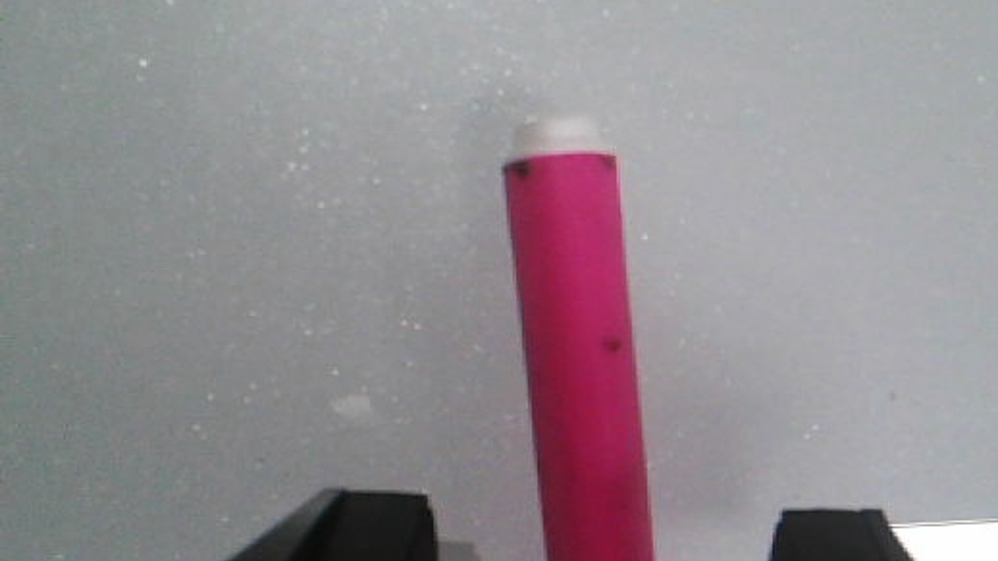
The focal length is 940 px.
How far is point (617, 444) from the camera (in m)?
0.13
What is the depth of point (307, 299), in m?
0.14
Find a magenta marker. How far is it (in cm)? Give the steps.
Pixel: (563, 191)
Edge pixels: (539, 494), (646, 482)
Size in pixels = √((646 - 539)² + (494 - 482)²) = 108 px
Real size ≈ 1.5 cm
Distance = focal length · real size / size in pixels = 940 · 1.5 / 108 = 13.1 cm
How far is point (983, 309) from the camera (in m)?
0.14
